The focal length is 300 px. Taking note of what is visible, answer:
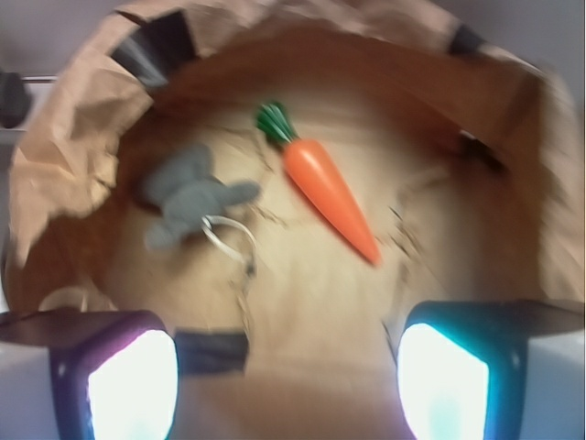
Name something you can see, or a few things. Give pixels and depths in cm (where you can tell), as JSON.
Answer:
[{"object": "carrot", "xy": [330, 196], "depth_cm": 22.4}, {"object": "gray animal", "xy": [188, 194]}]

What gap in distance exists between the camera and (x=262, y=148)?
244 millimetres

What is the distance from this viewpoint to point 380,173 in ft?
0.802

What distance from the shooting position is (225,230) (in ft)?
0.772
